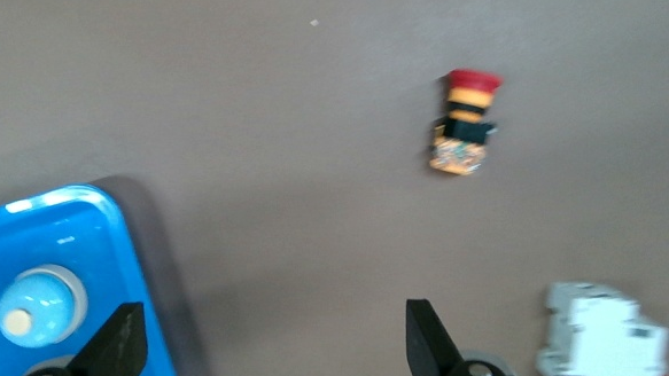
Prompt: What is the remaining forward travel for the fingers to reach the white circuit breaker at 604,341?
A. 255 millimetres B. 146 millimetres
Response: B.

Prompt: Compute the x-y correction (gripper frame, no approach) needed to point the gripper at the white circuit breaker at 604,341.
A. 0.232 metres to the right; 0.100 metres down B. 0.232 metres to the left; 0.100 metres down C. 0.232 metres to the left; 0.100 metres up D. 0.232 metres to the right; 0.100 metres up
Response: A.

